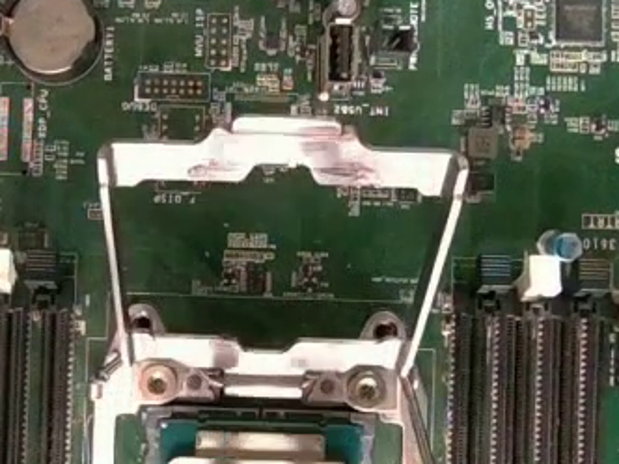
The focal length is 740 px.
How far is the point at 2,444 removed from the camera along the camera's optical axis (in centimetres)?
16.1

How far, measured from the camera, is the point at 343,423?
0.550 ft

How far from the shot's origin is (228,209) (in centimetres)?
17.0

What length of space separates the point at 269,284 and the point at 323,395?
1.09 inches

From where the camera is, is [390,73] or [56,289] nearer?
[56,289]

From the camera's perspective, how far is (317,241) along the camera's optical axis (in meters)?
0.172

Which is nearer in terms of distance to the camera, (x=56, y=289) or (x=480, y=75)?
(x=56, y=289)

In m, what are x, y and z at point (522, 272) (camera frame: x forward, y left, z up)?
(0.163, -0.045, -0.009)

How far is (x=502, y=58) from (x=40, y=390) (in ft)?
0.431

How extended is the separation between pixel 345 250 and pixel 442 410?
0.042 m

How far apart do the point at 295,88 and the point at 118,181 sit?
0.206 feet

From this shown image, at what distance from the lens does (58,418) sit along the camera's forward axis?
0.163 m

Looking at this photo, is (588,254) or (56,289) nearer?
(56,289)

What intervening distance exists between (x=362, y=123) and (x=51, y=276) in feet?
0.257

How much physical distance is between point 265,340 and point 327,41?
68 millimetres

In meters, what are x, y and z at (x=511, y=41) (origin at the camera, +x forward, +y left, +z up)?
(0.179, -0.047, 0.044)

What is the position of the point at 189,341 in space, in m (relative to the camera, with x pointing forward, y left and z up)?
(0.158, 0.026, -0.024)

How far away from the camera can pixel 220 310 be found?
0.170 m

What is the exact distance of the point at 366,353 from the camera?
16.3 centimetres

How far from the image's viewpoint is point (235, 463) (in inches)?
6.33

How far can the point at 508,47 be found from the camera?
17.9 cm
